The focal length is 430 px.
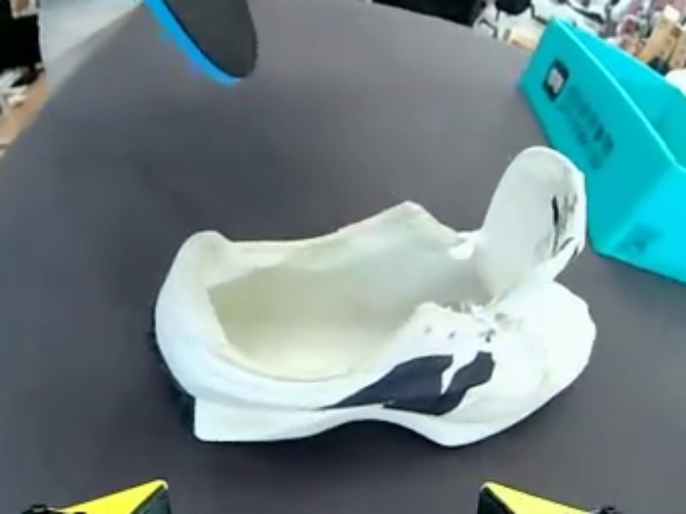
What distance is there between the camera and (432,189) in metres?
0.401

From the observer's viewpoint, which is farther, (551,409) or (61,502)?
(551,409)

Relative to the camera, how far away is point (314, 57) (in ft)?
1.762

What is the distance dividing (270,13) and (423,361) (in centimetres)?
65.8

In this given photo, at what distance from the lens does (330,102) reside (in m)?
0.468

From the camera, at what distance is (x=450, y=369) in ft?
0.683

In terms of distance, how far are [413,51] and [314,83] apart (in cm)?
22.0

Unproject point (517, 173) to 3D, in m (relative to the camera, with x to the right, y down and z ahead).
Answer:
(0.081, -0.042, 0.187)

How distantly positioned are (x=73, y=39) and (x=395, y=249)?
0.888 m

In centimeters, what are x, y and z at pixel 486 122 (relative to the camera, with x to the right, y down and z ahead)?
(18.2, -17.8, 51.0)

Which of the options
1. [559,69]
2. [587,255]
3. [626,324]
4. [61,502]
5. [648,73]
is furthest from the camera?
[648,73]

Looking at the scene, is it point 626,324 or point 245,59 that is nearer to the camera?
point 245,59

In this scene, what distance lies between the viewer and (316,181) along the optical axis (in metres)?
0.378

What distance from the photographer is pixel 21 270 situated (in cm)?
27.2

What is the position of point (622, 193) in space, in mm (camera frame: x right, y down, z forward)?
(282, -78, 365)

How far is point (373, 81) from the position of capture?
0.518 meters

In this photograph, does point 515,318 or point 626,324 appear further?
point 626,324

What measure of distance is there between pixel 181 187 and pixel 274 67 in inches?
9.58

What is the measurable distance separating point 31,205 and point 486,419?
0.410 meters

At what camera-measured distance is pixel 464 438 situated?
243 millimetres

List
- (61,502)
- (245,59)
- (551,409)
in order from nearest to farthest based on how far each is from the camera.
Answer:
(245,59), (61,502), (551,409)

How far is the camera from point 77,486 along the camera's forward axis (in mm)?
190

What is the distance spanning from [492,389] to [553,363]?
1.77 inches
